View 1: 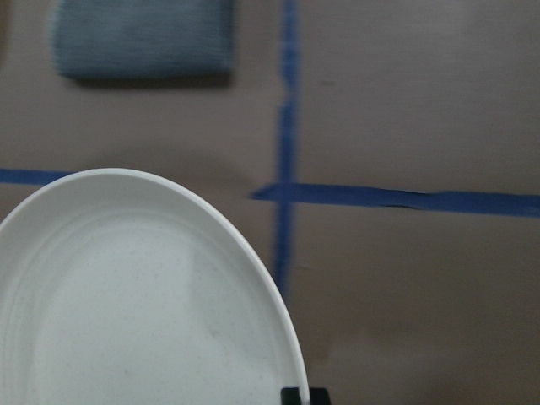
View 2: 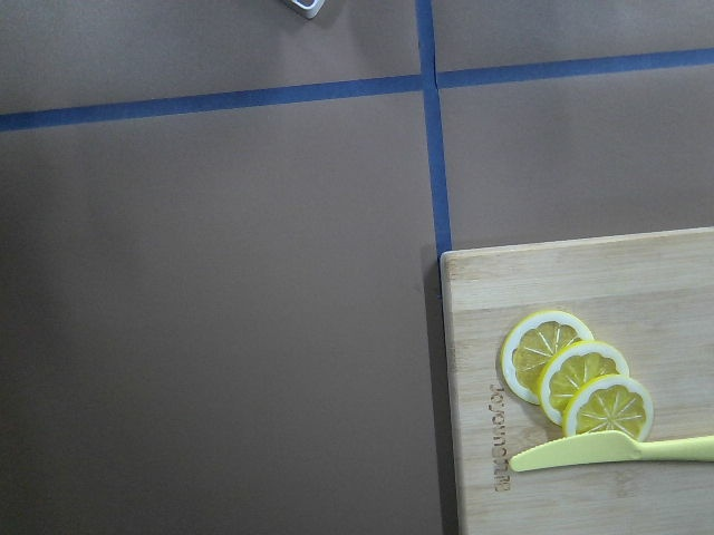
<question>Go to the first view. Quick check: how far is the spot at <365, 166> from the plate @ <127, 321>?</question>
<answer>A straight line from the spot at <365, 166> to the plate @ <127, 321> would be 5.9 inches long.</answer>
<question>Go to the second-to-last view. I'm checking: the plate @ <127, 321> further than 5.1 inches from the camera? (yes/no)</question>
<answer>Yes.</answer>
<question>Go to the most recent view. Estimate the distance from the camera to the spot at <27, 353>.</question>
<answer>The distance from the camera to the spot at <27, 353> is 13.1 inches.</answer>
